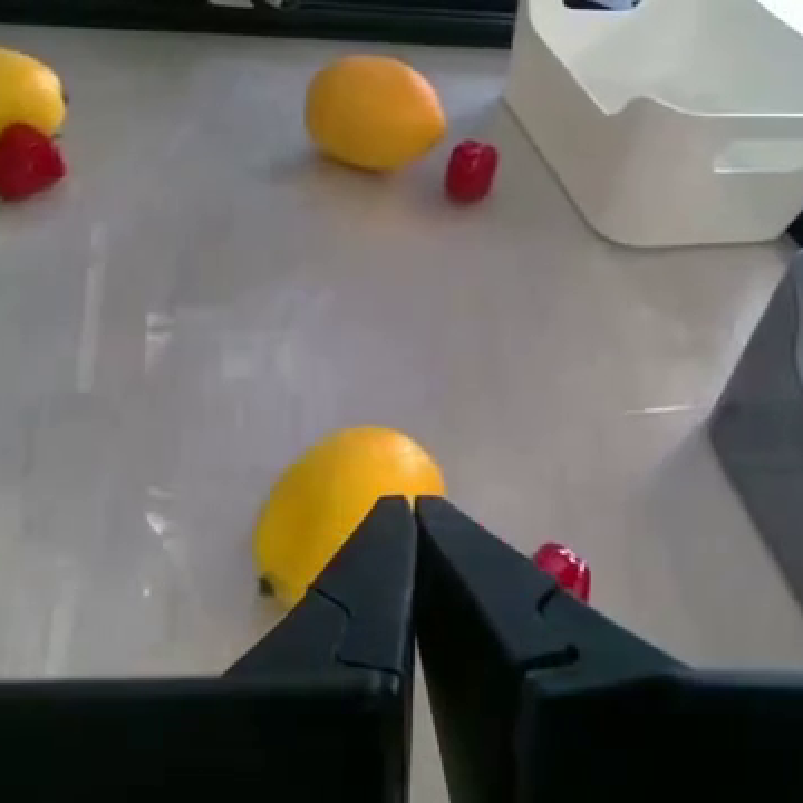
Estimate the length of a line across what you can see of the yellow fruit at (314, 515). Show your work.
Real size ≈ 6.3 cm
Edges: (254, 561), (416, 441)
Size in pixels = √((416 − 254)² + (561 − 441)²) = 202 px
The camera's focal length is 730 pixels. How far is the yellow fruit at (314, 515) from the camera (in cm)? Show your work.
Distance = focal length × real size / size in pixels = 730 × 6.3 / 202 = 22.8 cm
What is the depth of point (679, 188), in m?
0.358
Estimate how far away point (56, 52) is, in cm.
46.3
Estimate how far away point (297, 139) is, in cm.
42.4
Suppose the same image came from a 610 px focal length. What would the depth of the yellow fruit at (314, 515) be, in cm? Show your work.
Distance = focal length × real size / size in pixels = 610 × 6.3 / 202 = 19.0 cm
